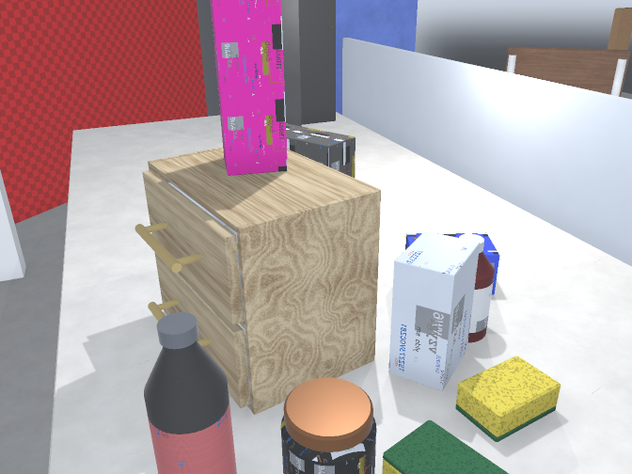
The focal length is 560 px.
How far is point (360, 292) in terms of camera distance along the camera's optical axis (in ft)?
2.081

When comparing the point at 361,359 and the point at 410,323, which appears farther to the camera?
the point at 361,359

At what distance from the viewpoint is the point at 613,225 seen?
0.964 metres

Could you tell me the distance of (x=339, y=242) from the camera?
588 millimetres

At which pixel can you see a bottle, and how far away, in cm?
(188, 403), 41.8 cm

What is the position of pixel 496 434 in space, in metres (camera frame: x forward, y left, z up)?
(0.566, -0.180, -0.198)

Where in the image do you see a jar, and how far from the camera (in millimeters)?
(328, 429), 403 millimeters

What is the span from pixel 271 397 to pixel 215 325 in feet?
0.326

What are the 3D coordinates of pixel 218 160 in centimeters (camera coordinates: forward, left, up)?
(70.6, 12.3, 9.7)

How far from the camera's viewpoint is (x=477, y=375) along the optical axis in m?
0.608

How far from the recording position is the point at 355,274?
0.619 metres

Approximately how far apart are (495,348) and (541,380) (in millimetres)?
112

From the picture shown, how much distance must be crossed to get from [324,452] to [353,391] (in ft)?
0.178

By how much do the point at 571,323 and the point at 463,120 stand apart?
676mm

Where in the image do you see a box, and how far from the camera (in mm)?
(432, 308), 603 mm

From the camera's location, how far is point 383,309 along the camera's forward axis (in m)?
0.794

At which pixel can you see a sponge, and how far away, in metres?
(507, 398), 0.575 metres

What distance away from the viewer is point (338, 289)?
0.612 m

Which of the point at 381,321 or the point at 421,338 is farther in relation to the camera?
the point at 381,321

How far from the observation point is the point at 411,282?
0.605m

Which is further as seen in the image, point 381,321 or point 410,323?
point 381,321
